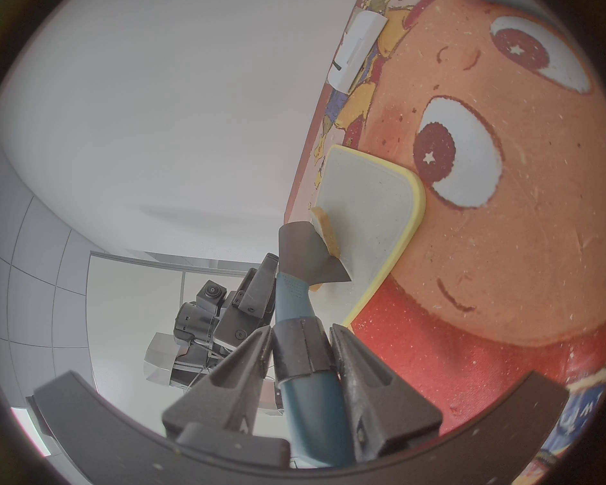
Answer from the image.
Find the real distance, not the image one, between point (453, 219) and point (412, 318). Give it in centimeters. No need to be exact. Reply in plain English. About 6 centimeters, straight-line.
Find the real distance, not the image one, between point (221, 203) and point (251, 244). Give it in centimeters. No need to be exact. Reply in plain English. About 47 centimeters, straight-line.
Find the real distance, not the image one, between point (364, 132) and point (349, 110). Give it in centimeters. No need to be exact. Reply in plain English. About 7 centimeters, straight-line.
Say which is nearer to the lens: point (349, 110) or point (412, 318). Reply in plain English. Looks like point (412, 318).
Which is the more faraway one, point (373, 115) or point (221, 203)? Reply in plain English. Point (221, 203) is deeper.
